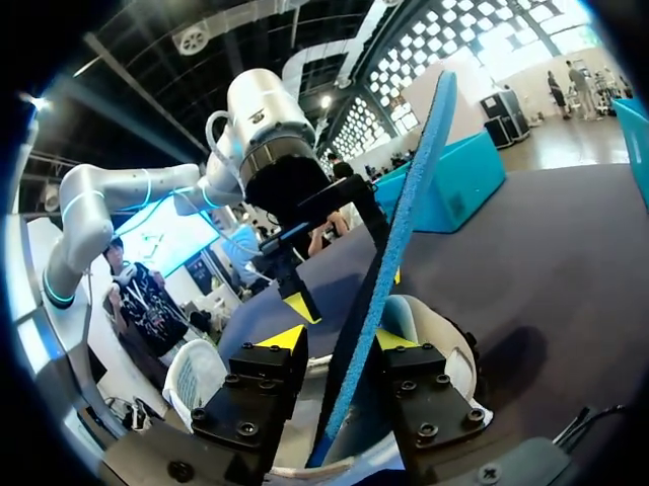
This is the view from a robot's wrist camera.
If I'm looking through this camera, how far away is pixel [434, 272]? 0.312 m.
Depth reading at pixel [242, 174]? 0.155 m.
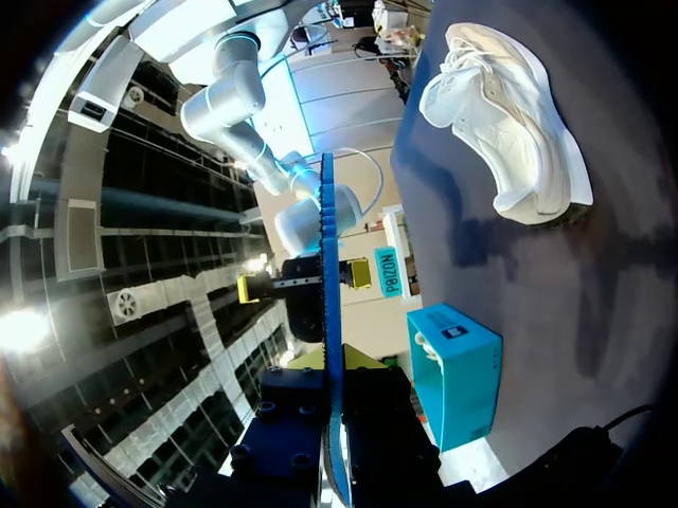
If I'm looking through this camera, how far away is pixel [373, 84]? 1.977 m.
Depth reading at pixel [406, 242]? 1.993 m.
